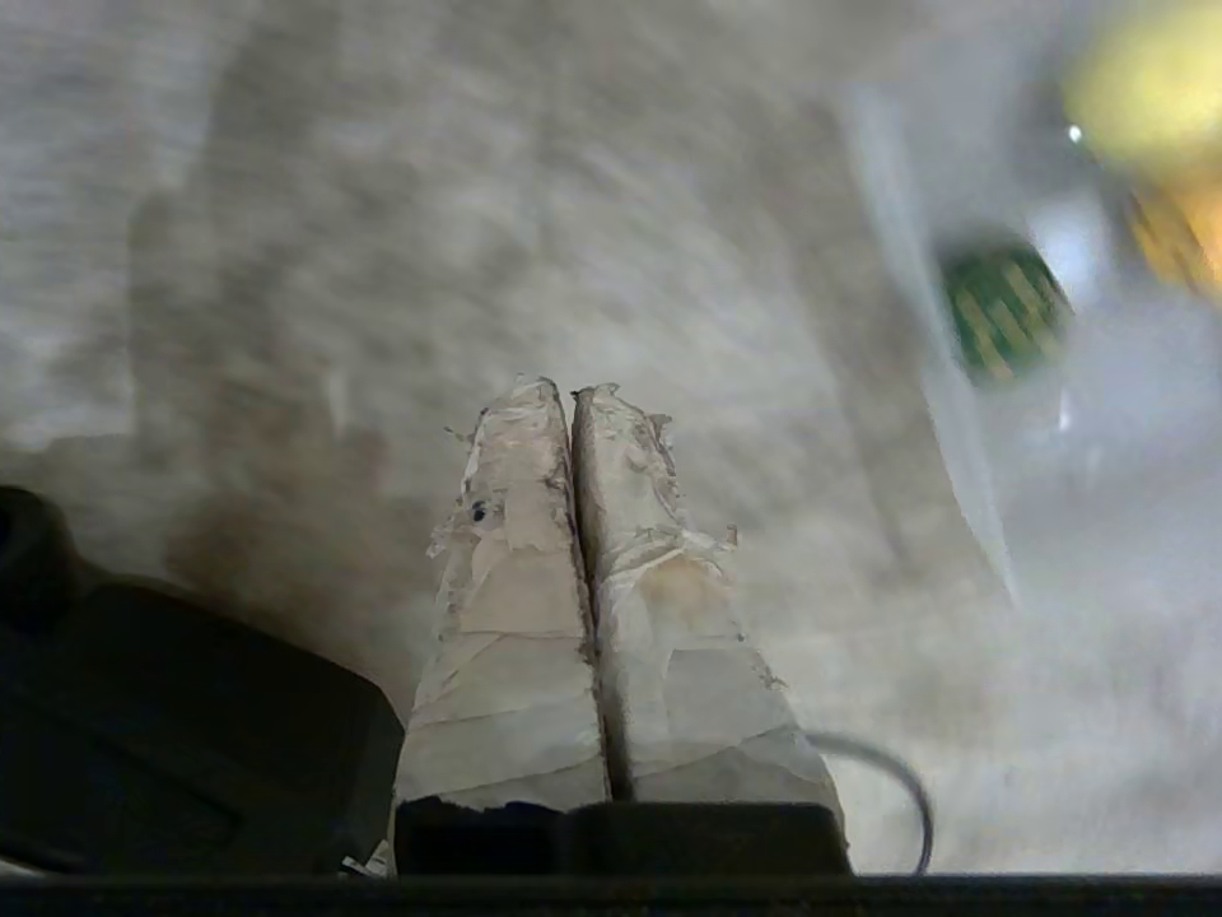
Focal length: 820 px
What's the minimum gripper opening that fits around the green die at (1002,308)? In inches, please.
2.2 inches
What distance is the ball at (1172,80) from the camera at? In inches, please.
14.1 inches
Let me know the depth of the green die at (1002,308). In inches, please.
16.1 inches
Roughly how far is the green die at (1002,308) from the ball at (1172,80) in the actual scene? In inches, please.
4.5 inches
